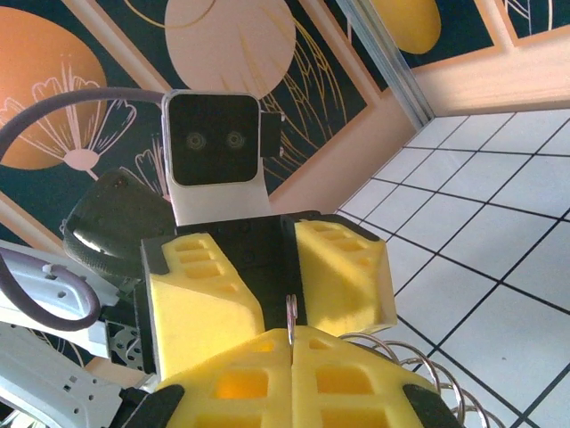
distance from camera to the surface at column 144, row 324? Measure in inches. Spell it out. Six inches
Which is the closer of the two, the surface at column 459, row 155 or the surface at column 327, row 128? The surface at column 459, row 155
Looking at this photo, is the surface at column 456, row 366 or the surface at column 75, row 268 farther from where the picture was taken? The surface at column 456, row 366
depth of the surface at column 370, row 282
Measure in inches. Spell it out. Four inches
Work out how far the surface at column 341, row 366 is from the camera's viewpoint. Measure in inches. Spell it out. Three inches
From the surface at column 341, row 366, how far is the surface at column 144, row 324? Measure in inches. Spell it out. Five inches
